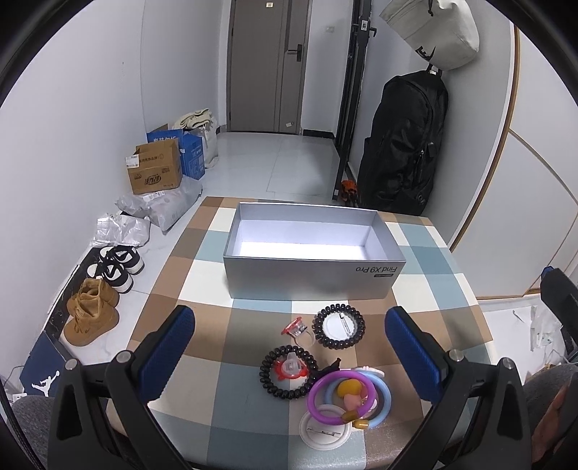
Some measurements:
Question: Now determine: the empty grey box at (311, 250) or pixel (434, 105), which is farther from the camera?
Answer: Pixel (434, 105), by depth.

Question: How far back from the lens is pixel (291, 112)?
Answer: About 213.3 cm.

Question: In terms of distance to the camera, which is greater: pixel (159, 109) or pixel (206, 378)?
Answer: It's pixel (159, 109).

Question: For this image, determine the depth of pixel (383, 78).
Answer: Estimated at 78.4 cm.

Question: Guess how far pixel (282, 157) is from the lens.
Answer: The depth is 171.5 cm.

